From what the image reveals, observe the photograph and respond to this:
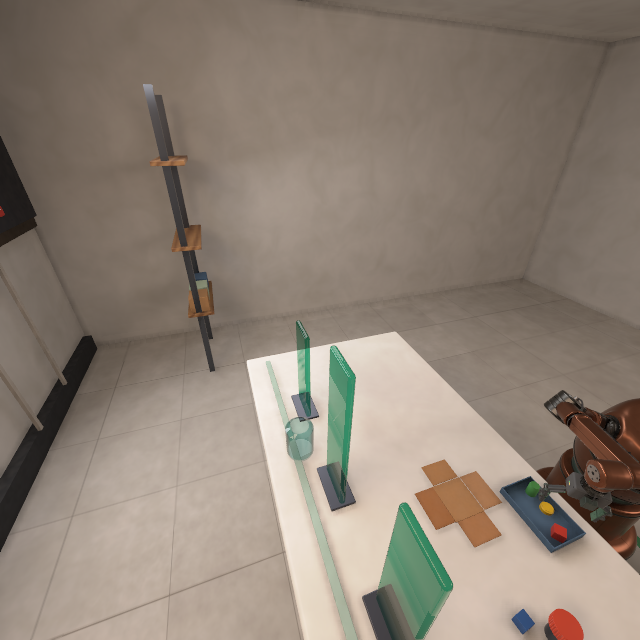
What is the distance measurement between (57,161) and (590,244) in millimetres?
6070

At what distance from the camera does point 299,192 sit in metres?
3.308

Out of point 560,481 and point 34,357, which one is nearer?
point 560,481

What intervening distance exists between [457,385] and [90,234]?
376.4 cm

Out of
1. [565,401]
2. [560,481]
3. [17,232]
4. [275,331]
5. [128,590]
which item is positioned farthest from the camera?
[275,331]

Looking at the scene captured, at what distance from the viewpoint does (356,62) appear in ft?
9.492

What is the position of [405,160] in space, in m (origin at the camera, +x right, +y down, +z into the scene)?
(0.983, -1.833, 3.511)

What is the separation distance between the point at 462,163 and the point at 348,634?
437.2cm

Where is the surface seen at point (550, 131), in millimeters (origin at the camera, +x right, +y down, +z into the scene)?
(2971, -2429, 3936)

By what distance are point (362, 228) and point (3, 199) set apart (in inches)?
126.11

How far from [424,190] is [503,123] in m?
1.197

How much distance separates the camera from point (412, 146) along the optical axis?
136.11 inches

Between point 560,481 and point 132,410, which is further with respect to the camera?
point 132,410

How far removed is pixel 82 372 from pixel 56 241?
1.253 m

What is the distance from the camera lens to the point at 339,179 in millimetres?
3377

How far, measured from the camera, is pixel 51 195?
2654mm

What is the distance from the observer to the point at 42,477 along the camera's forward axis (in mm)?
2111

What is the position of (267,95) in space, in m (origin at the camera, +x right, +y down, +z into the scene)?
(-0.481, -2.056, 2.798)

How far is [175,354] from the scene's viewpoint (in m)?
3.303

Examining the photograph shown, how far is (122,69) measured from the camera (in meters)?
2.416

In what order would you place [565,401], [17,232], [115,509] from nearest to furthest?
[565,401], [115,509], [17,232]

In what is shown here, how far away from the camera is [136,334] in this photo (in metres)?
3.499
